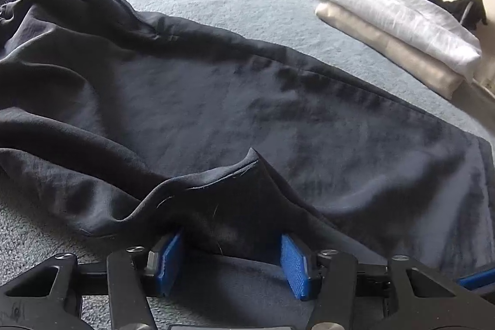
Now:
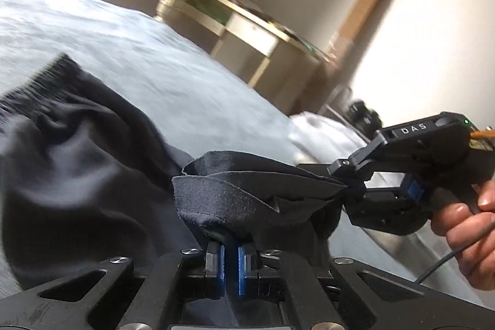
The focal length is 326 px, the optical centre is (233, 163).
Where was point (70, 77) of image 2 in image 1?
out of view
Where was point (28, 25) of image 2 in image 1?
out of view
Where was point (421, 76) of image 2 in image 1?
out of view
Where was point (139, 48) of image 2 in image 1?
out of view
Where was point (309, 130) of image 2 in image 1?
out of view
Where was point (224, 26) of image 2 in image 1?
out of view
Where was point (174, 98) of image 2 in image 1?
out of view
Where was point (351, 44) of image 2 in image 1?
out of view
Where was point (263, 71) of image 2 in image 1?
out of view
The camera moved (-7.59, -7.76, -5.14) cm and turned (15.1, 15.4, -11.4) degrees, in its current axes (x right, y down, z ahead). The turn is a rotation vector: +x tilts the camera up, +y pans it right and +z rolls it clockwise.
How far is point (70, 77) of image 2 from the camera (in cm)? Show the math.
Same point in image 1: out of view, so can't triangulate
Depth ≈ 26.1 cm
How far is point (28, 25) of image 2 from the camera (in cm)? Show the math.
Same point in image 1: out of view, so can't triangulate
Depth ≈ 45.9 cm
